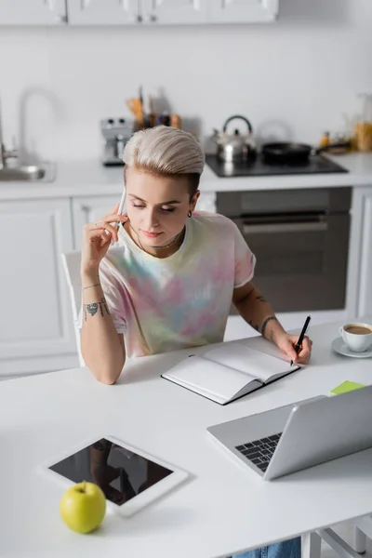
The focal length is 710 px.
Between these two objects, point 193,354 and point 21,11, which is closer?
point 193,354

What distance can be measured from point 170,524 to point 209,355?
0.60 metres

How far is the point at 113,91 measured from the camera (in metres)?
3.65

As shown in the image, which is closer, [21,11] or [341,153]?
[21,11]

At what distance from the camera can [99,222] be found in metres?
1.62

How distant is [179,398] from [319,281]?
2032 millimetres

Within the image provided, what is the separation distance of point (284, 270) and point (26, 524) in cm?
239

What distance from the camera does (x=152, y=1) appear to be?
10.5 feet

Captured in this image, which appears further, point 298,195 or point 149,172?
point 298,195

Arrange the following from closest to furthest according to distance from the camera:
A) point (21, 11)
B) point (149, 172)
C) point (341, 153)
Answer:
point (149, 172) → point (21, 11) → point (341, 153)

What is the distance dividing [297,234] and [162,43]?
1.22 meters

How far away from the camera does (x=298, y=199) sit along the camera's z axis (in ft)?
10.6

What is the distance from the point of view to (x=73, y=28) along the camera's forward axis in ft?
11.5

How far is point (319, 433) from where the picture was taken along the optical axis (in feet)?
3.93

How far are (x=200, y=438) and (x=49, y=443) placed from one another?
11.2 inches

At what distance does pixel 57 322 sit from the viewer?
334 centimetres

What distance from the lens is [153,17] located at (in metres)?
3.24

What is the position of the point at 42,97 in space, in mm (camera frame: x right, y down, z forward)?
(-730, -924, 3609)

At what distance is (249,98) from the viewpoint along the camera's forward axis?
3742 mm

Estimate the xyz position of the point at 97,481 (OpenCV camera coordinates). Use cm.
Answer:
(-15, 34, 121)

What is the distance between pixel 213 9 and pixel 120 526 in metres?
2.70

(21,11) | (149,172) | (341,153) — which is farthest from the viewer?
(341,153)

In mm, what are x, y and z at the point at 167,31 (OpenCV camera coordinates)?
(-91, -1249, 3578)
